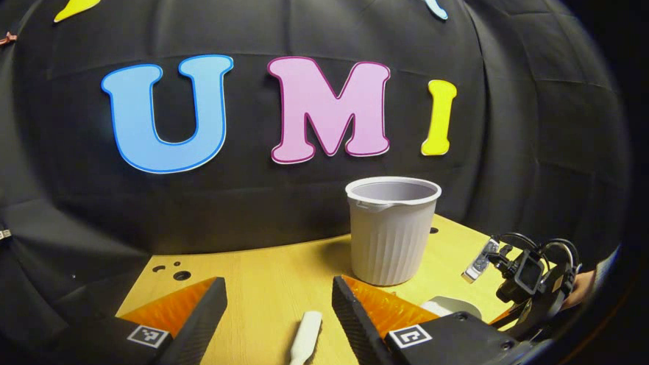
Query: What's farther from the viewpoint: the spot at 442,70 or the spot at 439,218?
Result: the spot at 439,218
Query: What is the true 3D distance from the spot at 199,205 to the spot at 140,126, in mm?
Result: 259 millimetres
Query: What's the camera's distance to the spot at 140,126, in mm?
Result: 382 millimetres
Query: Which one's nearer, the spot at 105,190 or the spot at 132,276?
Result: the spot at 105,190
